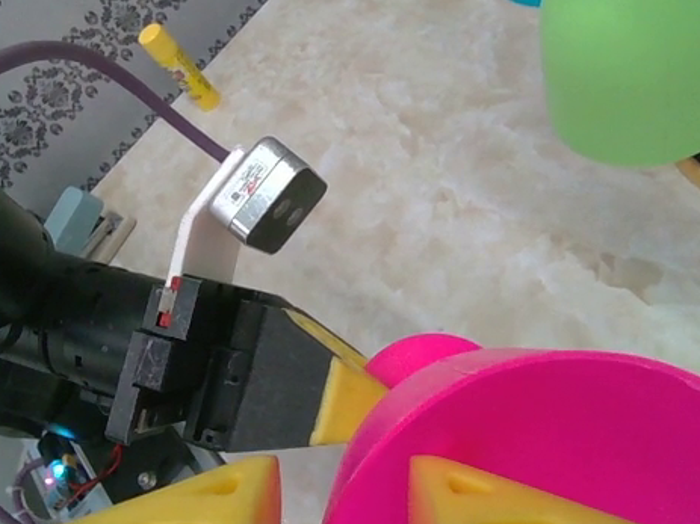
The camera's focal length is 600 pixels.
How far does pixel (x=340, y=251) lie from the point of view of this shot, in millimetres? 485
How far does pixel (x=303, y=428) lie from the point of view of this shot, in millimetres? 226
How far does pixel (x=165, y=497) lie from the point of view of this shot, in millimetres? 76
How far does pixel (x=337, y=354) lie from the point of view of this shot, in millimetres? 237
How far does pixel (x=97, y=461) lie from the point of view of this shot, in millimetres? 478
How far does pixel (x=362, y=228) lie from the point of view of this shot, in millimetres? 487
